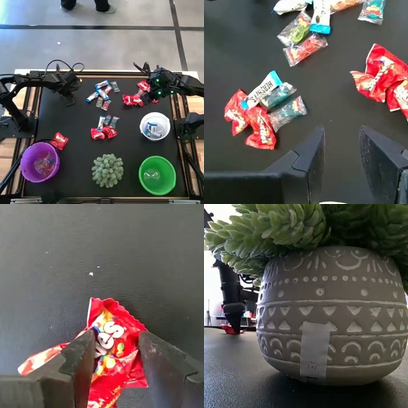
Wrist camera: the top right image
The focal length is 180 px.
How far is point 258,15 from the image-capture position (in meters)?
0.401

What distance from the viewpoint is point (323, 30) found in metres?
0.308

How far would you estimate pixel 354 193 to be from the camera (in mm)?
262

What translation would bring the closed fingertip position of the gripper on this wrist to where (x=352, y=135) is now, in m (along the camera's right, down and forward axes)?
(0.048, 0.033, 0.167)

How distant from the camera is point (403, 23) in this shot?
0.257 m

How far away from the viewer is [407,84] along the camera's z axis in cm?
23.3

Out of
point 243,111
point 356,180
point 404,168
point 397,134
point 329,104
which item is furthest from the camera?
point 243,111

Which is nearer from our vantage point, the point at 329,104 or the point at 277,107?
the point at 329,104

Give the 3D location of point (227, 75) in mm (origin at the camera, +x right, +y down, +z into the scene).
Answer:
(-171, -58, 424)

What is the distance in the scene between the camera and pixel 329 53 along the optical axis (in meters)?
0.309

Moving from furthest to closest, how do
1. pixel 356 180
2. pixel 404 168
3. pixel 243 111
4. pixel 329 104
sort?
pixel 243 111 > pixel 329 104 > pixel 356 180 > pixel 404 168

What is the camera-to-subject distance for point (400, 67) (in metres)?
0.238

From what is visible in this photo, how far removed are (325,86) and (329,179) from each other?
15.0 centimetres

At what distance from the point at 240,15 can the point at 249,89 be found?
178 millimetres

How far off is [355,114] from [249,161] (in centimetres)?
22.7

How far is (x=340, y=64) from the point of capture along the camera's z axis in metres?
0.297

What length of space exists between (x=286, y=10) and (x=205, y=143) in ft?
1.093

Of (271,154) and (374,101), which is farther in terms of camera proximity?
(271,154)

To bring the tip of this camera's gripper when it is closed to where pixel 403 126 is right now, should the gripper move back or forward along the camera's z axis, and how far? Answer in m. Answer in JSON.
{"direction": "forward", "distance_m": 0.133}

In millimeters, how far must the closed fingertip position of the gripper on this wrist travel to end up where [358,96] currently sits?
182

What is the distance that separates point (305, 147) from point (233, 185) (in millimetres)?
42

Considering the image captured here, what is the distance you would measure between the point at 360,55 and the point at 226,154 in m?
0.330

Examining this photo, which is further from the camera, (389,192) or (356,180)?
(356,180)

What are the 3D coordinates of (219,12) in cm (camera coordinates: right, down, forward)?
(-20.8, -21.6, 46.4)

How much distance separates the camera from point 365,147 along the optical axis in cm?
8.9

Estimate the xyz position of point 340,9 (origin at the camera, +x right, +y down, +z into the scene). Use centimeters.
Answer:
(5.8, -15.6, 30.4)

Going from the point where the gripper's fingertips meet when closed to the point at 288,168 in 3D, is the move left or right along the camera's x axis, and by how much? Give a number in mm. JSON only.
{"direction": "left", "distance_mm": 29}
